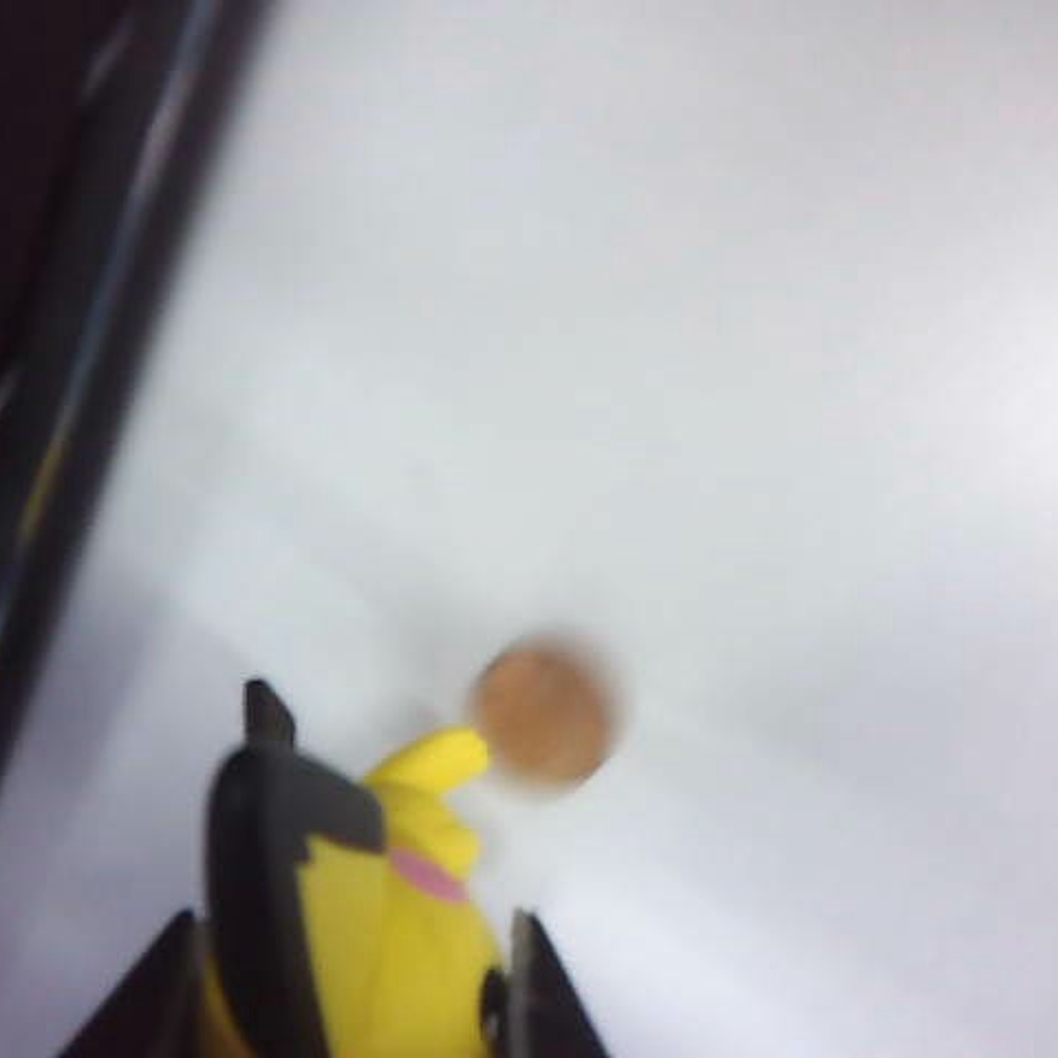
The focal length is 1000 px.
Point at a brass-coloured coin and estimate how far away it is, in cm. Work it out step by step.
Location: (549, 708)
Edges: (509, 649), (586, 777)
Apparent size = sqrt((586 - 509)**2 + (777 - 649)**2) = 149 px
True size ~ 2.0 cm
Depth = focal length * true size / apparent size = 1000 * 2.0 / 149 = 13.4 cm
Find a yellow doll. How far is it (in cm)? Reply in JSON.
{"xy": [389, 895], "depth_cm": 8.6}
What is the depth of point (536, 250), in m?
0.13
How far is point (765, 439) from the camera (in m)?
0.13
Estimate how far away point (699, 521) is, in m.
0.13
